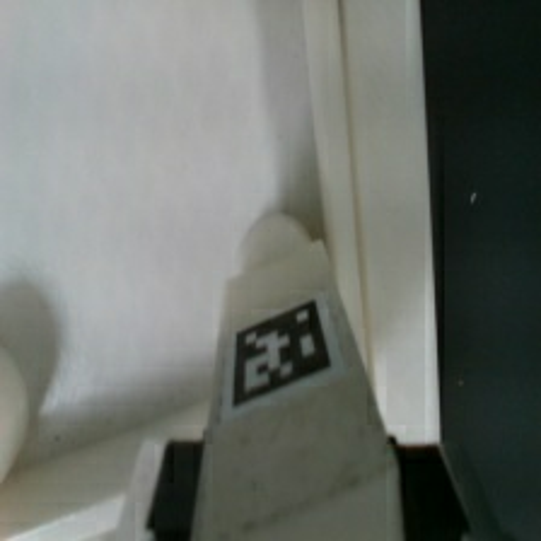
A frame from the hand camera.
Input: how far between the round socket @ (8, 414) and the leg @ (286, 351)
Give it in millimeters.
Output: 113
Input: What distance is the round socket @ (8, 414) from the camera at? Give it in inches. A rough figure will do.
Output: 5
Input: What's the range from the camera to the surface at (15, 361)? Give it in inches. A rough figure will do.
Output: 6
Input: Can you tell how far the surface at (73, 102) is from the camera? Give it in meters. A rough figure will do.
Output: 0.13
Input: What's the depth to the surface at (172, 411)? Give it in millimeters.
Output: 149
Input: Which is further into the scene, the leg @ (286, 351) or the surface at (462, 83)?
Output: surface at (462, 83)
